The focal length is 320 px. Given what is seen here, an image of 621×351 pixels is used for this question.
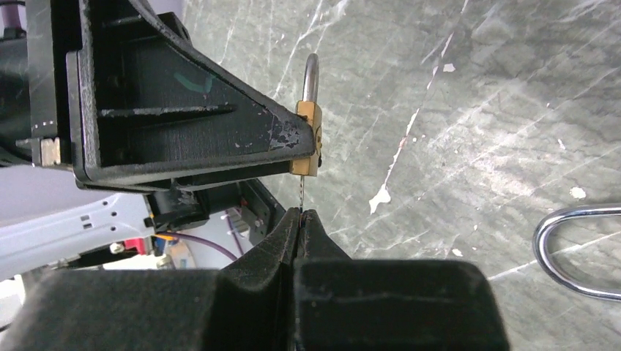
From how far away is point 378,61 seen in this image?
0.884 feet

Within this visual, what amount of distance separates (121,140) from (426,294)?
12.8 cm

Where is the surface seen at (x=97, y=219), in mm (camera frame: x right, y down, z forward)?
(-269, 55, 386)

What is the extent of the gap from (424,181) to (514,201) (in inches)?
2.68

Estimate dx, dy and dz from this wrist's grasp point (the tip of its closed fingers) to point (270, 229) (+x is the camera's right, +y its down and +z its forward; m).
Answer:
(-0.063, 0.065, 0.328)

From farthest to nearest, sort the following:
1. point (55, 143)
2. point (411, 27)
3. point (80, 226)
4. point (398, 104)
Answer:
point (80, 226), point (398, 104), point (411, 27), point (55, 143)

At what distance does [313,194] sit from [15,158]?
277 millimetres

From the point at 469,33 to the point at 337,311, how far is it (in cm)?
23.1

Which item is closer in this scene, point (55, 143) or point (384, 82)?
point (55, 143)

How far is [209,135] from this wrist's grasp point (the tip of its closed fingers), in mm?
55

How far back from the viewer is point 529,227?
0.683 ft

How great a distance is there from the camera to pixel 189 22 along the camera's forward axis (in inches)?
21.64

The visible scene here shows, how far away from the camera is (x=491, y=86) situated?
0.207m

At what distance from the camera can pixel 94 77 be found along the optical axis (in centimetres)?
11.4

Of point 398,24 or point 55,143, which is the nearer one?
point 55,143

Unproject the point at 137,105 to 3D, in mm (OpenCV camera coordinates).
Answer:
(-73, -28, 129)

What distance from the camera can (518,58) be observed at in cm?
19.2

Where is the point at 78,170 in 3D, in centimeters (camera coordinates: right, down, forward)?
(-8.4, -0.1, 11.1)

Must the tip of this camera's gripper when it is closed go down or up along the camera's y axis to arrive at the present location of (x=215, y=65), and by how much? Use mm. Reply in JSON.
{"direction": "up", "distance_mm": 63}

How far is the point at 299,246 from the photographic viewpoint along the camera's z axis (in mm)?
97

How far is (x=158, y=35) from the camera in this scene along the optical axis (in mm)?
130

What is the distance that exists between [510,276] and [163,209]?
0.394 meters

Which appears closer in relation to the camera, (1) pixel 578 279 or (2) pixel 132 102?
(2) pixel 132 102

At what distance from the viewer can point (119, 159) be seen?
0.120 meters

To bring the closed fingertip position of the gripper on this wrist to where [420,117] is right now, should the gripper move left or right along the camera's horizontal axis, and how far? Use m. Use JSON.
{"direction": "right", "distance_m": 0.089}

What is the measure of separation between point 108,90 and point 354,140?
0.225 metres

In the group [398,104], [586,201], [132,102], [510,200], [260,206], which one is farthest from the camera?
[260,206]
